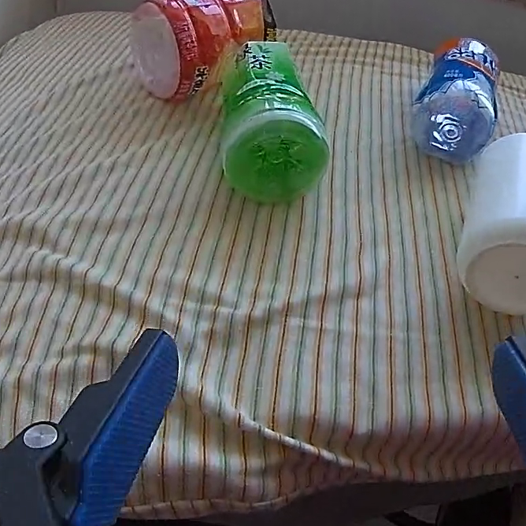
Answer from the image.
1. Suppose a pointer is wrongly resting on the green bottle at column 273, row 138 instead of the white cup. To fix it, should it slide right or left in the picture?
right
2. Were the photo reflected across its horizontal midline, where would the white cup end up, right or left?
right
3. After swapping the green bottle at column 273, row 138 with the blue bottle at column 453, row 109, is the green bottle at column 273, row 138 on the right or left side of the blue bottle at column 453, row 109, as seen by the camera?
right
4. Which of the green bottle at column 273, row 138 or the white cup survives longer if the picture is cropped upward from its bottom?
the green bottle
